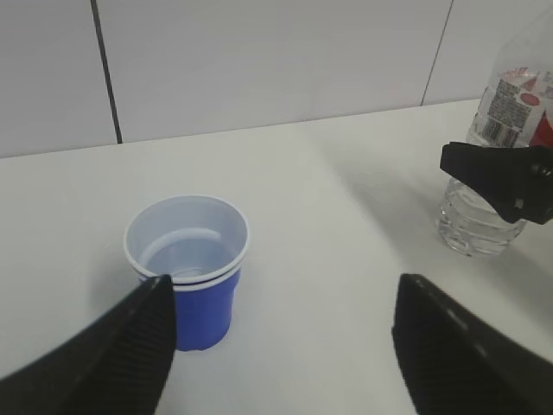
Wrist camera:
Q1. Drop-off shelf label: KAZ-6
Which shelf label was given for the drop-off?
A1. The drop-off shelf label is KAZ-6.

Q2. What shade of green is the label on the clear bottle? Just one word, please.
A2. Red

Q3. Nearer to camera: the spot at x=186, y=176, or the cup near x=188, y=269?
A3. cup near x=188, y=269

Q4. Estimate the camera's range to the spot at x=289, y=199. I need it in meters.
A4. 0.411

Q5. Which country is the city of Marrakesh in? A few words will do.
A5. Morocco, in North Africa

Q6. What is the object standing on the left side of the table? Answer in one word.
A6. Cup

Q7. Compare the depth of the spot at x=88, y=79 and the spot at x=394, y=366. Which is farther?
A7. spot at x=88, y=79

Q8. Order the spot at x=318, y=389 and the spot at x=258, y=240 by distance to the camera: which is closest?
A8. spot at x=318, y=389

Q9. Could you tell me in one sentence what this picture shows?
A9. A blue and white cup and a clear bottle with a red label stand on a pale tabletop, with black gripper parts reaching into view.

